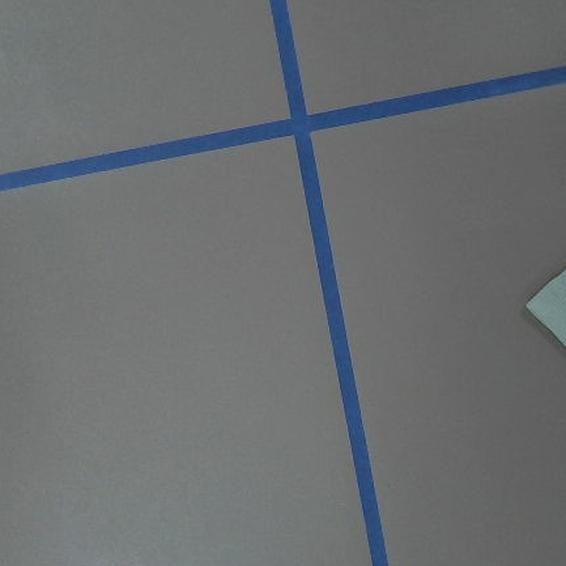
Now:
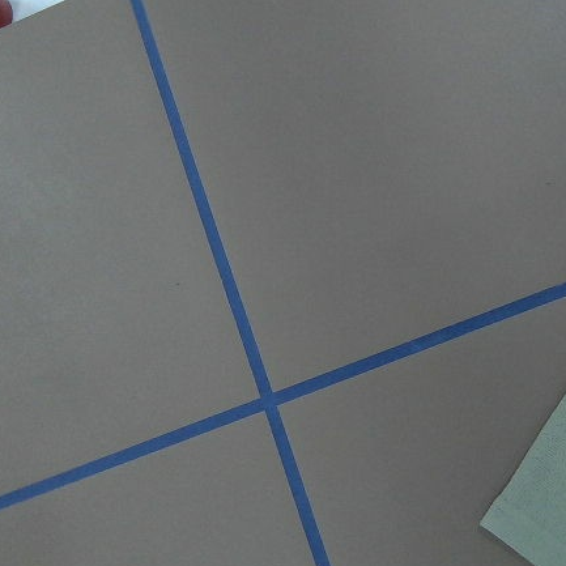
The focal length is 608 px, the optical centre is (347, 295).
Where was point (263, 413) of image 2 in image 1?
[292, 138]
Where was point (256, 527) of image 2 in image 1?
[266, 270]
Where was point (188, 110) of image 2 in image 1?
out of view
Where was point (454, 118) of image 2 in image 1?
out of view
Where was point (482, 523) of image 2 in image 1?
[530, 305]
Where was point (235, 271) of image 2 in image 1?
out of view
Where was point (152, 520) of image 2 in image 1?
[139, 243]
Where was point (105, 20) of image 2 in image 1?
out of view
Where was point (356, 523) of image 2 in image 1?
[384, 283]
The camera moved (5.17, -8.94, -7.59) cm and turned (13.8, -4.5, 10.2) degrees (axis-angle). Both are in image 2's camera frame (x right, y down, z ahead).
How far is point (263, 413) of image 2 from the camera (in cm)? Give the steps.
In image 1: (292, 138)
Lens distortion: small
Without the rotation = (292, 138) rotated by (-13.8, 4.5, -10.2) degrees = (328, 295)
Disparity in y = 295 - 413 = -118 px
Pixels from centre = 295 - 295 = 0 px
Depth = (focal length * move down - pixels from centre * move ahead) / disparity = (608 * (-8.94) - 0 * (-7.59)) / (-118) = (-5435.52 - 0) / (-118) = -5435.52 / (-118) = 46.1 cm
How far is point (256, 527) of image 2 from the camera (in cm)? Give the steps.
In image 1: (266, 270)
Lens distortion: small
Without the rotation = (266, 270) rotated by (-13.8, 4.5, -10.2) degrees = (323, 428)
Disparity in y = 428 - 527 = -99 px
Pixels from centre = 428 - 295 = 133 px
Depth = (focal length * move down - pixels from centre * move ahead) / disparity = (608 * (-8.94) - 133 * (-7.59)) / (-99) = (-5435.52 - (-1009.47)) / (-99) = -4426.05 / (-99) = 44.7 cm
